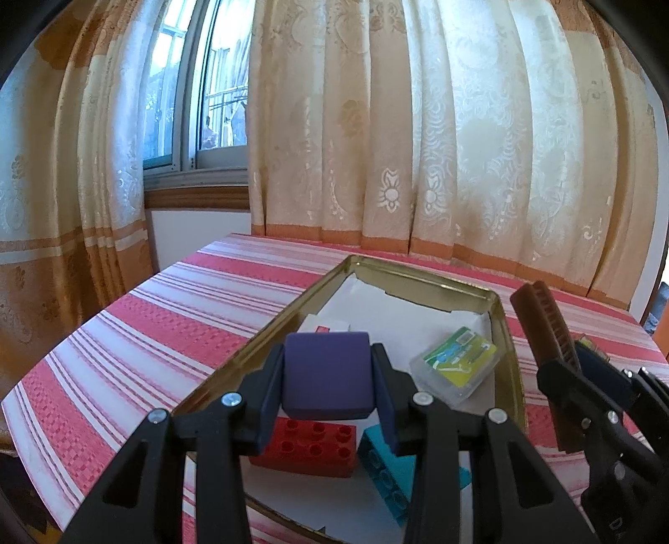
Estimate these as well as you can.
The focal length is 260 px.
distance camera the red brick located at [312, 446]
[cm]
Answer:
Close to 12.4 cm.
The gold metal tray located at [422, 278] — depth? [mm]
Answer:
About 302 mm.
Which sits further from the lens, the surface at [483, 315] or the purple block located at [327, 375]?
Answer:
The surface at [483, 315] is more distant.
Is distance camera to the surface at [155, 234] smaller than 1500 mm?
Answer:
Yes.
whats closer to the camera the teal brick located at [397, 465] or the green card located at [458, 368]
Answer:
The teal brick is nearer.
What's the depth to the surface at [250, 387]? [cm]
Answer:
Maybe 8.5 cm.
